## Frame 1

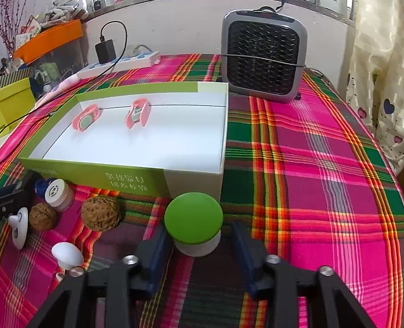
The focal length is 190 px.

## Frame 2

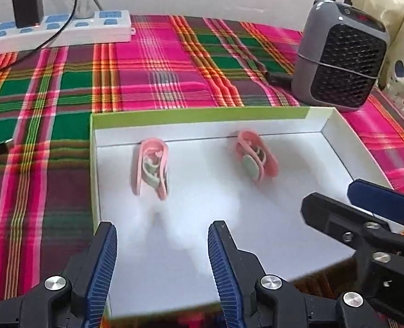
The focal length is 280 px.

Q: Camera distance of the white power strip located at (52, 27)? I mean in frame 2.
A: about 31.1 centimeters
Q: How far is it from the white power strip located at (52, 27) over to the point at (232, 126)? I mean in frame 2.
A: about 28.1 centimeters
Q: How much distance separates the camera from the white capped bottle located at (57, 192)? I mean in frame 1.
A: about 12.7 centimeters
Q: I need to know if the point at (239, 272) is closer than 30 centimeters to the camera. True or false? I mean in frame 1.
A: true
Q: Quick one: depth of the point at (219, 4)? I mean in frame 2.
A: about 52.3 centimeters
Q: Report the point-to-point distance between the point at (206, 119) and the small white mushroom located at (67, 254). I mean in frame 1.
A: about 19.3 centimeters
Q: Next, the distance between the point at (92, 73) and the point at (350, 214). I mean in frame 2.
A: about 28.4 centimeters
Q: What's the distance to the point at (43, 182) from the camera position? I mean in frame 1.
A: about 13.8 centimeters
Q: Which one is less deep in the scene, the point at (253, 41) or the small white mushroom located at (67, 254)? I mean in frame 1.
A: the small white mushroom located at (67, 254)
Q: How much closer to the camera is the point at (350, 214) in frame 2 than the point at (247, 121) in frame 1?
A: 8.9 centimeters
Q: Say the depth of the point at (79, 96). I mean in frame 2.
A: about 26.0 centimeters
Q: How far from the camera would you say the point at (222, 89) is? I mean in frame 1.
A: about 21.5 centimeters
